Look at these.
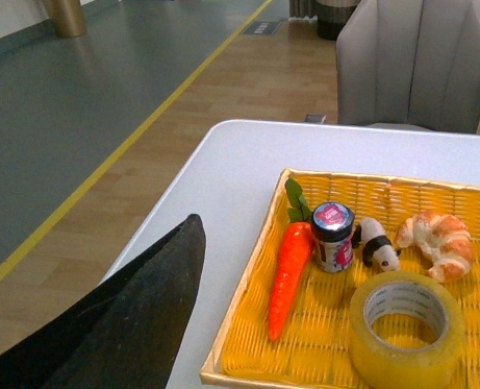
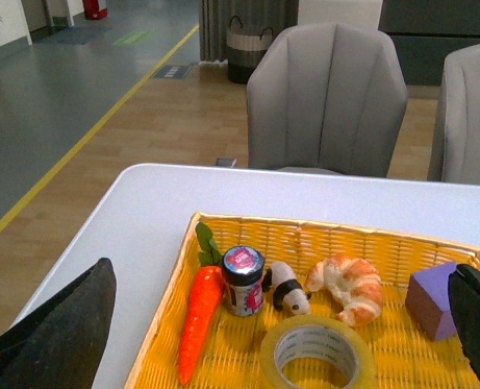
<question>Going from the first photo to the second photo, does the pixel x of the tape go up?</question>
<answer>no</answer>
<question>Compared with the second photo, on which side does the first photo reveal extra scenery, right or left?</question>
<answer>left</answer>
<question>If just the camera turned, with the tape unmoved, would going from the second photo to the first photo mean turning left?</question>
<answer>yes</answer>
